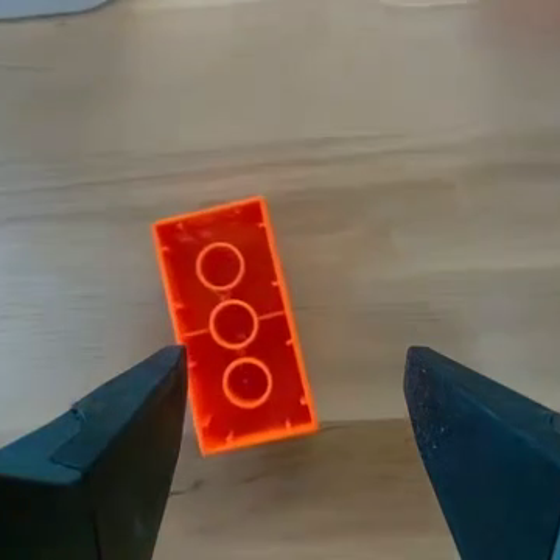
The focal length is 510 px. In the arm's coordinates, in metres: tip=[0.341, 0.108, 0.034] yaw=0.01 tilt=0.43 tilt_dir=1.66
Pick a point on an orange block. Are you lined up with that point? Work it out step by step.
Orange block: at (215, 243)
Where the gripper would land: (300, 363)
Error right in the picture ≈ -0.023 m
Error up in the picture ≈ 0.032 m
Picture right, in the arm's axes = (cos(yaw), sin(yaw)) = (cos(0.01), sin(0.01)) = (1.000, 0.010)
Picture up, in the arm's axes = (-sin(yaw), cos(yaw)) = (-0.010, 1.000)
Move = error right × picture right + error up × picture up = -0.023 × (1.000, 0.010) + 0.032 × (-0.010, 1.000) = (-0.023, 0.032) m
Goal = tip + move = (0.341, 0.108) + (-0.023, 0.032) = (0.318, 0.140) m
Length of the move = √((-0.023)² + 0.032²) = 0.039 m
Lined up (within 0.02 m)? 0.039 ≥ 0.02, so no
